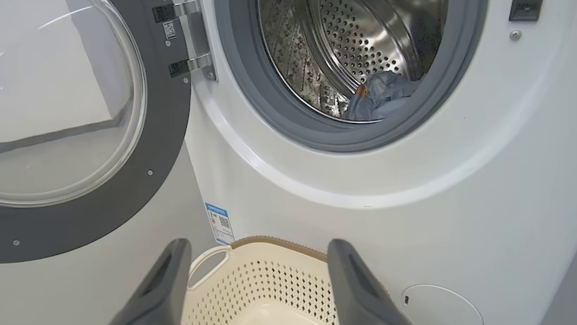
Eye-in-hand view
how far is it the spot at pixel [272, 205] to the spot at pixel [425, 224]
(1) 149 millimeters
(2) 591 millimeters
(3) 236 millimeters
(4) 373 millimeters
Answer:
3
The spot at pixel [152, 240] vs the spot at pixel [47, 209], which is nearer the lens?
(1) the spot at pixel [47, 209]
(2) the spot at pixel [152, 240]
Answer:
1
From where this photo was taken, how far away is the spot at pixel [406, 289]?
(1) 485 millimeters
(2) 913 millimeters
(3) 257 millimeters
Answer:
1
Less than 200 millimeters between the lens and the spot at pixel [346, 138]?
(1) Yes
(2) No
Answer:
2
Along the camera's viewing axis, how much farther is the spot at pixel [272, 205] than the spot at pixel [460, 141]?
(1) 195 millimeters
(2) 420 millimeters
(3) 906 millimeters
Answer:
1
Tell me how far into the scene the spot at pixel [425, 224] sits, measured from the camera.
(1) 258 millimeters
(2) 98 millimeters
(3) 420 millimeters
(4) 159 millimeters
Answer:
3
What's the spatial distance between the spot at pixel [152, 240] and the spot at pixel [346, 138]?
(1) 133 millimeters
(2) 215 millimeters
(3) 347 millimeters
(4) 561 millimeters
Answer:
4
